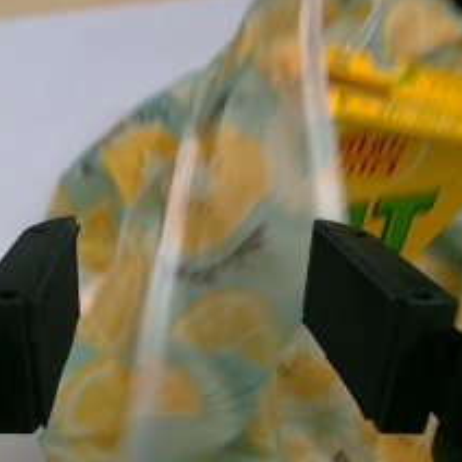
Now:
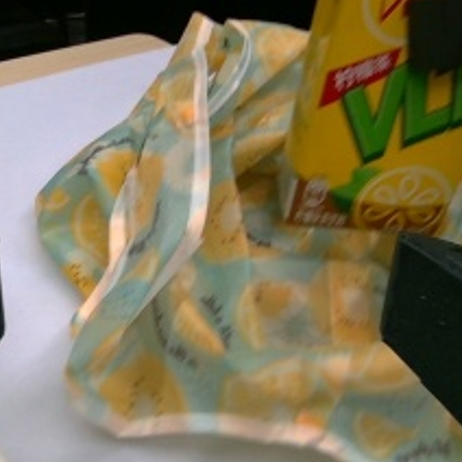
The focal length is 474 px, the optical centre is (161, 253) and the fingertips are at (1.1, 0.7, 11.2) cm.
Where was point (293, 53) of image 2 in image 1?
[427, 44]
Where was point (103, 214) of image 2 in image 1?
[111, 230]
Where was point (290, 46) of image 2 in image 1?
[428, 33]
